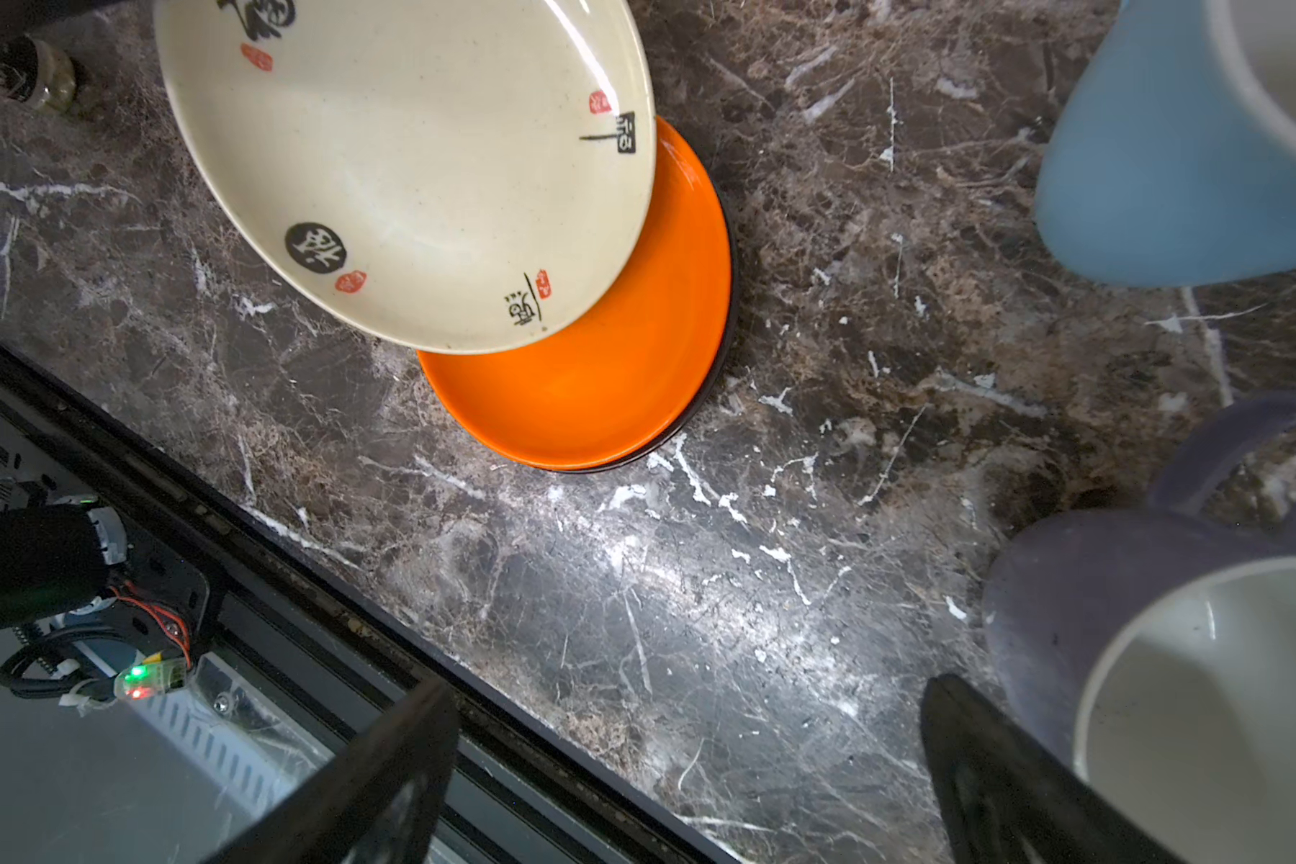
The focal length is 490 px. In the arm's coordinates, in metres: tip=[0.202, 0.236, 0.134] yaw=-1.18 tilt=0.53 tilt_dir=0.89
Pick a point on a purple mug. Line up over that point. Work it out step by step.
Purple mug: at (1107, 598)
Spot straight below the gripper: (761, 547)
Error right in the image ≈ 0.093 m
Error up in the image ≈ 0.011 m (measured in the arm's xy plane; from this camera angle, the point appears below the landing spot)
Image right, in the arm's axes = (cos(yaw), sin(yaw)) = (cos(-1.18), sin(-1.18)) = (0.381, -0.925)
Image up, in the arm's axes = (-sin(yaw), cos(yaw)) = (0.925, 0.381)
Move = error right × image right + error up × image up = 0.093 × (0.381, -0.925) + 0.011 × (0.925, 0.381) = (0.046, -0.082) m
New position = tip + move = (0.202, 0.236) + (0.046, -0.082) = (0.248, 0.154) m
Length of the move = √(0.046² + (-0.082)²) = 0.094 m
Already lined up (within 0.02 m)? 0.094 ≥ 0.02, so no
